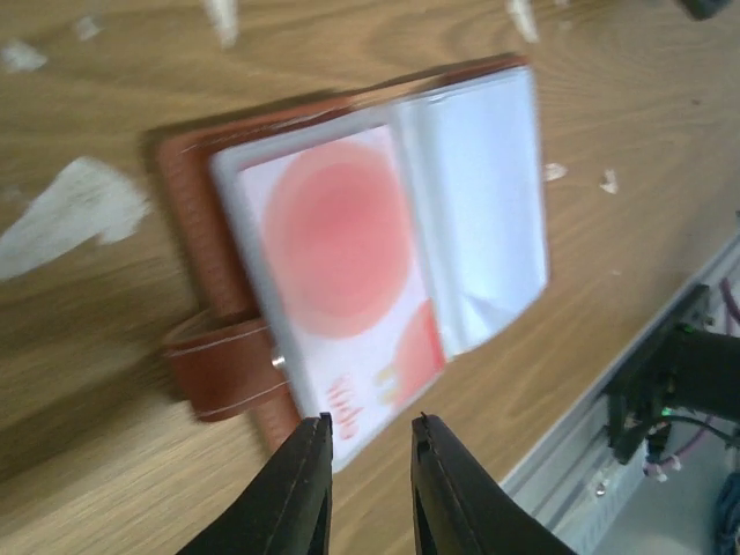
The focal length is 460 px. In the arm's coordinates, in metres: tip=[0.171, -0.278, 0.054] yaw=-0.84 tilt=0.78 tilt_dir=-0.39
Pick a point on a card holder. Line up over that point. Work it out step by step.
Card holder: at (458, 126)
Where the gripper would land: (287, 399)
Error right in the picture ≈ 0.072 m
Error up in the picture ≈ 0.079 m
Picture right, in the arm's axes = (cos(yaw), sin(yaw)) = (cos(-0.84), sin(-0.84)) = (0.667, -0.745)
Picture up, in the arm's axes = (-sin(yaw), cos(yaw)) = (0.745, 0.667)
Move = error right × picture right + error up × picture up = 0.072 × (0.667, -0.745) + 0.079 × (0.745, 0.667) = (0.107, -0.001) m
Target = tip + move = (0.171, -0.278) + (0.107, -0.001) = (0.278, -0.279) m
Length of the move = √(0.107² + (-0.001)²) = 0.107 m
Already lined up (within 0.02 m)? 0.107 ≥ 0.02, so no
